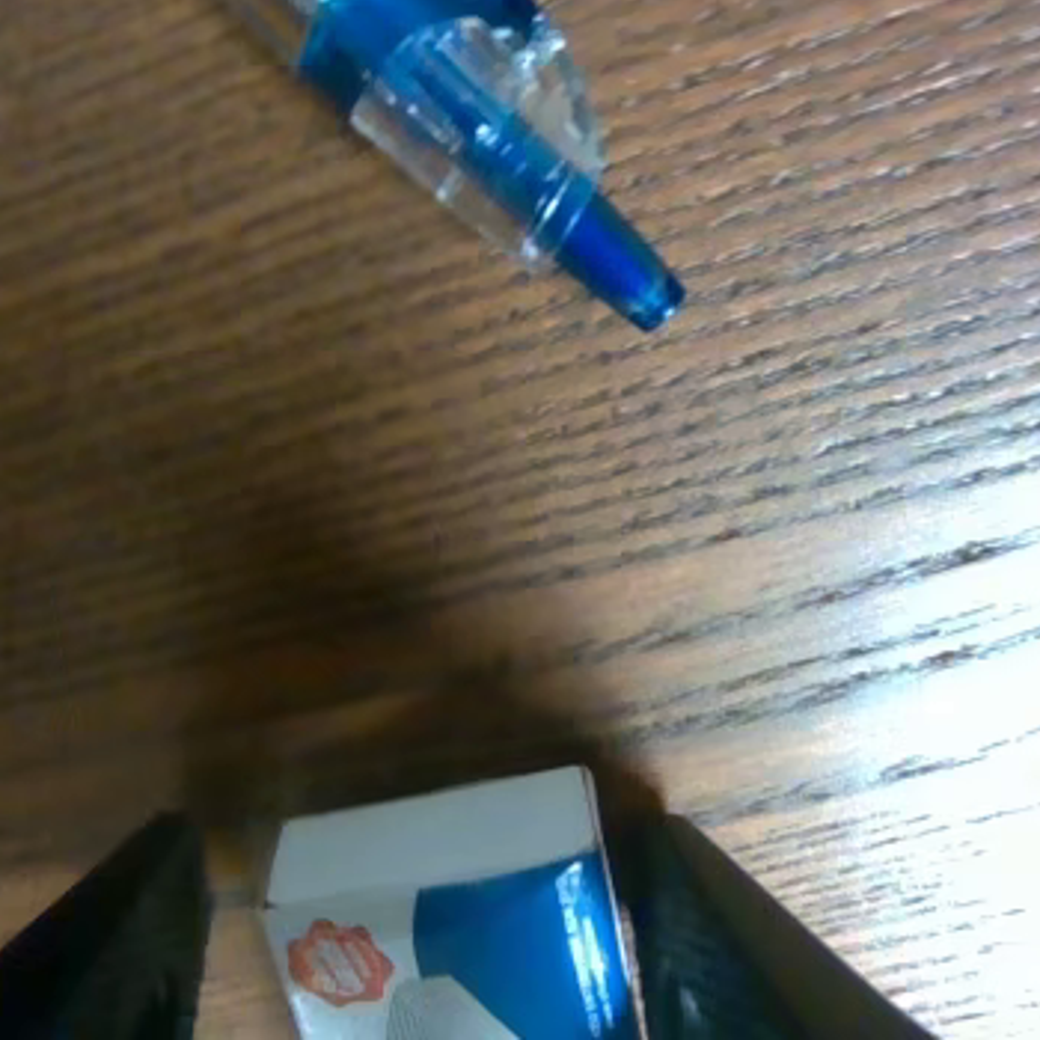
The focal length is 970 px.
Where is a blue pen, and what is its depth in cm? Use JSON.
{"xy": [426, 49], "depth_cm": 6.8}
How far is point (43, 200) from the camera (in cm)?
8.2
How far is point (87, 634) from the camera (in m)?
0.09
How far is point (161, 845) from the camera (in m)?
0.08
